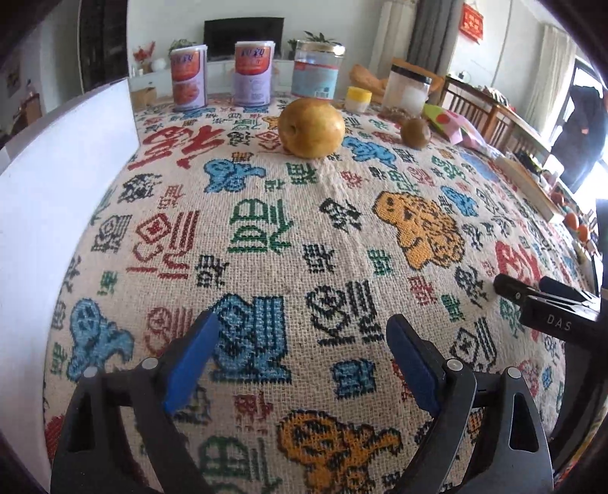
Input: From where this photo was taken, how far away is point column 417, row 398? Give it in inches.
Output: 2.7
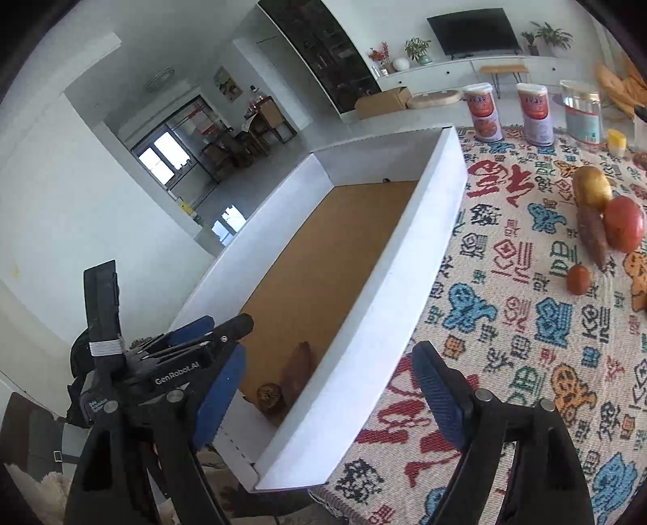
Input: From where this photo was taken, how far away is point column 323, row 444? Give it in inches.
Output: 6.9
